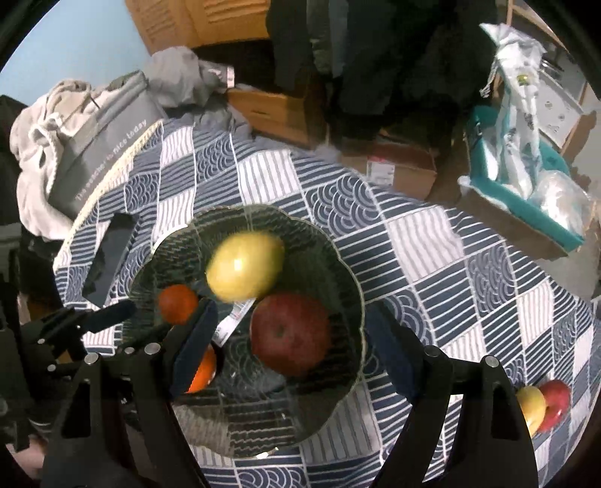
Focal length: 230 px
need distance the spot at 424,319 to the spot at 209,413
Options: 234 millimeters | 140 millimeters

234 millimeters

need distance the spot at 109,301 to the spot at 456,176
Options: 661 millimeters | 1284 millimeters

661 millimeters

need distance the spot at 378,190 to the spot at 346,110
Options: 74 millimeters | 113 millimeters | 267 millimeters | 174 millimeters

267 millimeters

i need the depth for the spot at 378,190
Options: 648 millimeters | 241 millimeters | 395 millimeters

241 millimeters

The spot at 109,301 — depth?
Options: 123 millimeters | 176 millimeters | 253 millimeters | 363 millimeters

253 millimeters

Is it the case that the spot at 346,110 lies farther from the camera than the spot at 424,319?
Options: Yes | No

Yes

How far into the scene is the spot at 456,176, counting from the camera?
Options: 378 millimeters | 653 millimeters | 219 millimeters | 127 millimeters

378 millimeters

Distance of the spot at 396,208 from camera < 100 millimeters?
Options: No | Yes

No

